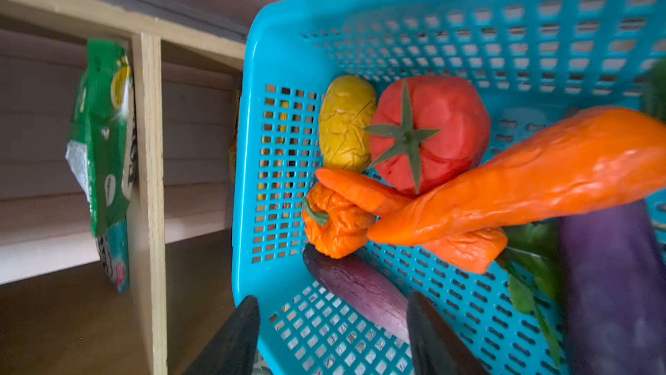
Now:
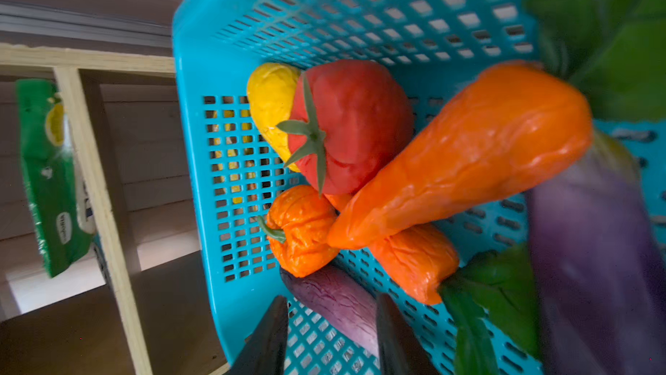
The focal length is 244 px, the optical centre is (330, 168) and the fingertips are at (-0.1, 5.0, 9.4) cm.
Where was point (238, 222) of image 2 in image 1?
[273, 206]
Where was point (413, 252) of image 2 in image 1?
[473, 242]
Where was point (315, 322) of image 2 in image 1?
[336, 306]
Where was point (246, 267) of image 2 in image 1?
[272, 250]
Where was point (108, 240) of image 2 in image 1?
[154, 207]
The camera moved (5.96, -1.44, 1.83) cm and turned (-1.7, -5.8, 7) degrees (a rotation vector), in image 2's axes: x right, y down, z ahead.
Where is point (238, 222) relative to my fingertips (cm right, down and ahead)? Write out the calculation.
In image 1: (273, 206)
Lens distortion: small
With the camera's turn undone = (273, 206) rotated by (1.7, 5.8, -7) degrees = (303, 203)
Shift in x = 303 − 238 = 65 px
Pixels from centre = 303 − 330 = -27 px
Depth = (focal length × move right − pixels from centre × move ahead) / shift = (244 × 5.96 − (-27) × 1.83) / 65 = (1454.24 − (-49.41)) / 65 = 1503.65 / 65 = 23.1 cm
Right of the camera ≈ -8.7 cm
Down from the camera ≈ 4.8 cm
Offset = (right, down, depth) − fingertips = (-8.7, 4.8, 23.1) − (-0.1, 5.0, 9.4) = (-8.6, -0.2, 13.7) cm
Would the fingertips close on that exact spot? no
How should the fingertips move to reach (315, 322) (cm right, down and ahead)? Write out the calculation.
In image 1: (336, 306)
Lens distortion: small
With the camera's turn undone = (336, 306) rotated by (1.7, 5.8, -7) degrees = (377, 295)
Shift in x = 377 − 315 = 62 px
Pixels from centre = 377 − 330 = 47 px
Depth = (focal length × move right − pixels from centre × move ahead) / shift = (244 × 5.96 − 47 × 1.83) / 62 = (1454.24 − 86.01) / 62 = 1368.23 / 62 = 22.1 cm
Right of the camera ≈ -1.3 cm
Down from the camera ≈ 13.0 cm
Offset = (right, down, depth) − fingertips = (-1.3, 13.0, 22.1) − (-0.1, 5.0, 9.4) = (-1.2, 8.0, 12.7) cm
Would the fingertips close on that exact spot? no
